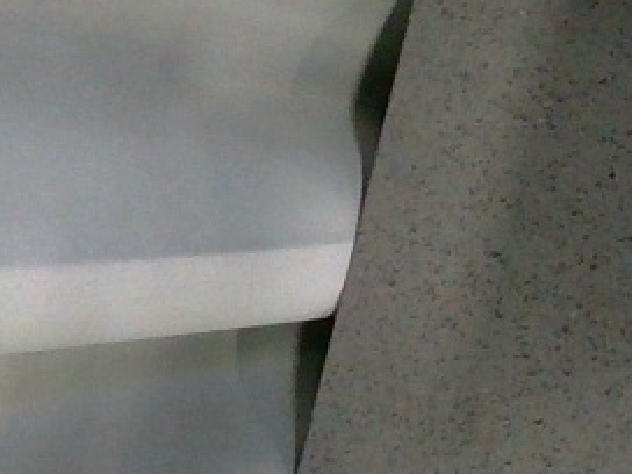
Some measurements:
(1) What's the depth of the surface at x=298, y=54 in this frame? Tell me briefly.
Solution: It's roughly 0.410 m from the lens.
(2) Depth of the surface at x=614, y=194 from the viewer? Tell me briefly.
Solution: 0.351 m or so.
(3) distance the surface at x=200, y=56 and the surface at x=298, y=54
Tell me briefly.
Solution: Approximately 0.065 m.
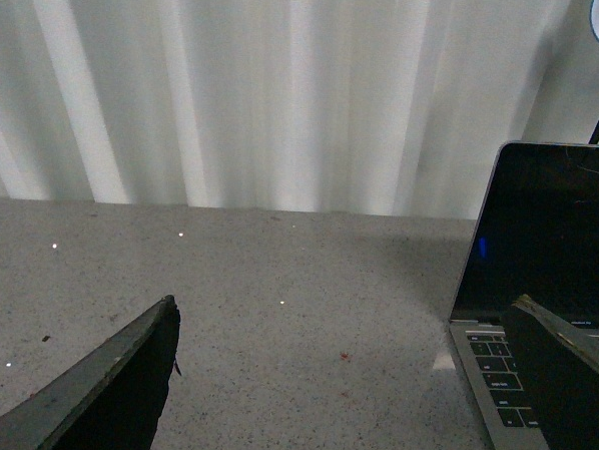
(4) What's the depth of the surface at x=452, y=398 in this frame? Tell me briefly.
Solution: It's roughly 0.357 m from the lens.
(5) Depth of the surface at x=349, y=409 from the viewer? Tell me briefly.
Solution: 0.343 m or so.
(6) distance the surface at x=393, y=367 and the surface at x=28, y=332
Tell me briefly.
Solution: Approximately 0.370 m.
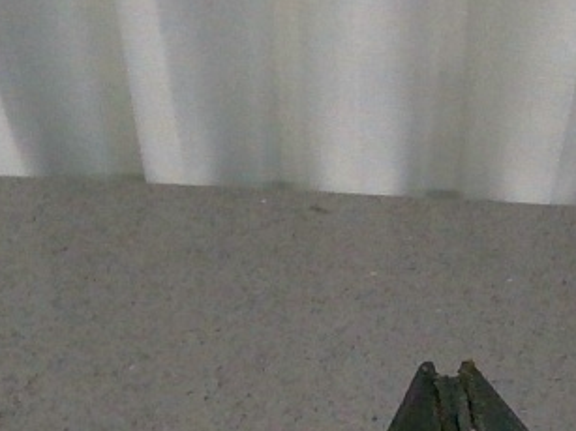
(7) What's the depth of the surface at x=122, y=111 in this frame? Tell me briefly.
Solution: It's roughly 0.606 m from the lens.
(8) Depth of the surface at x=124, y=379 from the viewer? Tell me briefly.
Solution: 0.437 m or so.
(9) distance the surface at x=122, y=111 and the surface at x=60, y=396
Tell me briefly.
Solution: Approximately 0.255 m.
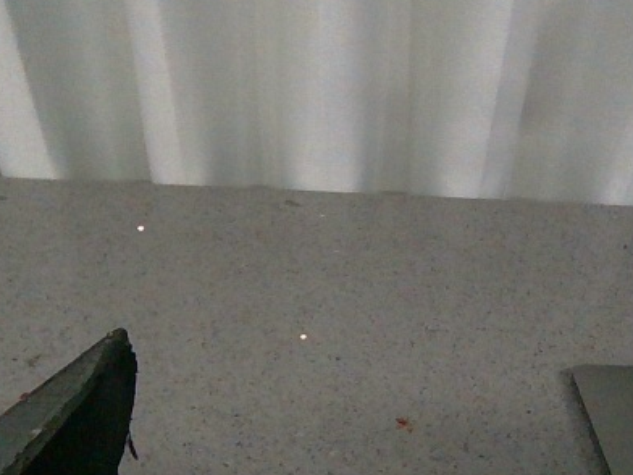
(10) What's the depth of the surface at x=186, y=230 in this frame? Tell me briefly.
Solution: It's roughly 0.584 m from the lens.
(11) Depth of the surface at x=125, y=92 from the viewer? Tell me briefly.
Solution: 0.617 m or so.
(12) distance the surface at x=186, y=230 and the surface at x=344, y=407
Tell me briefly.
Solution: Approximately 0.249 m.
